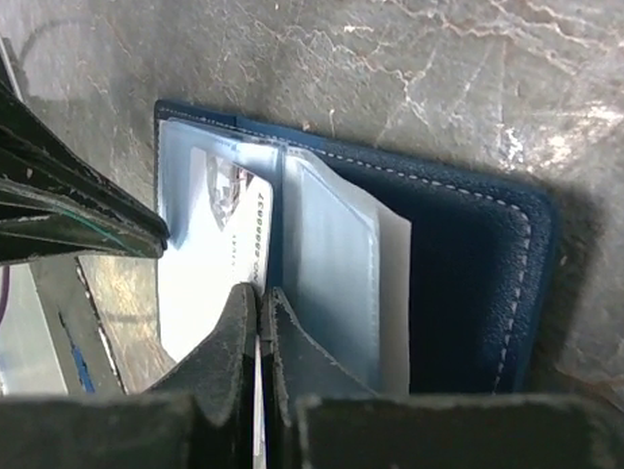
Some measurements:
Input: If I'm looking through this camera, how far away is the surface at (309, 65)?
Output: It's roughly 0.136 m from the lens.
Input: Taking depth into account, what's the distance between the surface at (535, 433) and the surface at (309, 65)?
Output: Approximately 0.117 m.
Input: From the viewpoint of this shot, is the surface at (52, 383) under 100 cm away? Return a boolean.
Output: true
